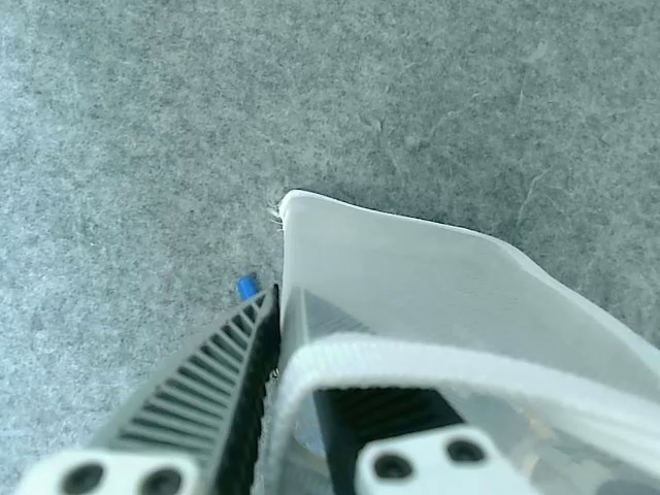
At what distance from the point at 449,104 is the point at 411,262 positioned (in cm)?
10.0

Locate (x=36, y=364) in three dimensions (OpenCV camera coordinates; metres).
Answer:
(-0.157, 0.061, 0.250)

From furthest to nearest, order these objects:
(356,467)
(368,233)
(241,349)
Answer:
(368,233) → (241,349) → (356,467)

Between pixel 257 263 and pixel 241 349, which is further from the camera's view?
pixel 257 263

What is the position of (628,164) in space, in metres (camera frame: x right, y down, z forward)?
(0.177, -0.051, 0.277)

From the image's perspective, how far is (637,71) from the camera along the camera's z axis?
0.278m

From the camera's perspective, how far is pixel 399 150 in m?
0.266

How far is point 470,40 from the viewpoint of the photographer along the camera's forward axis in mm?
271

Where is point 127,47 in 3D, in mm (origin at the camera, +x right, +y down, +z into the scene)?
(-111, -111, 256)

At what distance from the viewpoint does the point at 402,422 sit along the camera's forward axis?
85 millimetres

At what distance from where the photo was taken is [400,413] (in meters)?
0.087

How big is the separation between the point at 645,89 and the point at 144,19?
292mm

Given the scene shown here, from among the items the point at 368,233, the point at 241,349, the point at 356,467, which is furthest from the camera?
the point at 368,233

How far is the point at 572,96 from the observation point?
275 millimetres

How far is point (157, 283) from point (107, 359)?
49 millimetres

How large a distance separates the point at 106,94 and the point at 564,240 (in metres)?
0.271

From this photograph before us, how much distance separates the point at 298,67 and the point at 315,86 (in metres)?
0.014

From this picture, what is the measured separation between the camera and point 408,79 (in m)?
0.268

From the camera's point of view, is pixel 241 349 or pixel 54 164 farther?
pixel 54 164

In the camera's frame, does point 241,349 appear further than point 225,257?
No

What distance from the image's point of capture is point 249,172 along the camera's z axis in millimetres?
260

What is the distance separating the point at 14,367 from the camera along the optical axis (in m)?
0.249
